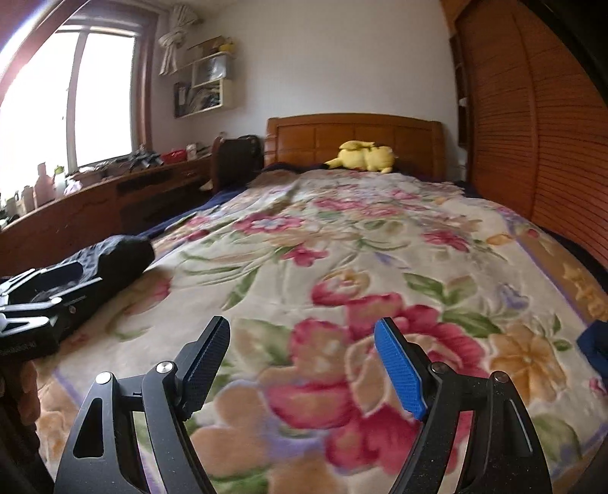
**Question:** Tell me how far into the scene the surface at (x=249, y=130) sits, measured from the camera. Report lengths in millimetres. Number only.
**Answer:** 1780

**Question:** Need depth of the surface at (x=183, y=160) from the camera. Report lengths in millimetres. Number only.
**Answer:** 1603

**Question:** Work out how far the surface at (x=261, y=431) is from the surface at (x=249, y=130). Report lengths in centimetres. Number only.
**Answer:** 208.4

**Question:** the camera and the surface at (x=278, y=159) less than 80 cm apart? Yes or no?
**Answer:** No.

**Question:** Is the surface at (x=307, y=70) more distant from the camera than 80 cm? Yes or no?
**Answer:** Yes.

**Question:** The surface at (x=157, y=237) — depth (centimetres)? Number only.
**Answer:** 67.8

